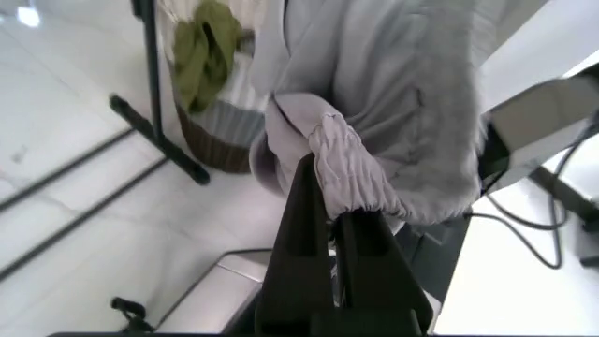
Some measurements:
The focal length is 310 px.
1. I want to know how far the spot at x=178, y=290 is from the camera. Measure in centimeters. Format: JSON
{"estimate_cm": 78.0}
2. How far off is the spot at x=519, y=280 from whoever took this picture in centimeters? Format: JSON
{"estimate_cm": 120.8}
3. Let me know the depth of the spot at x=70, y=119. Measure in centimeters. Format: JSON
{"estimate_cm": 89.5}
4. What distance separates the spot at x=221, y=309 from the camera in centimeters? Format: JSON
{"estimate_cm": 56.8}
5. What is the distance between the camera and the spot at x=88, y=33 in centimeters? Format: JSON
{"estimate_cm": 106.3}
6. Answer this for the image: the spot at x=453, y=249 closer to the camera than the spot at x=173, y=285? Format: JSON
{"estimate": true}
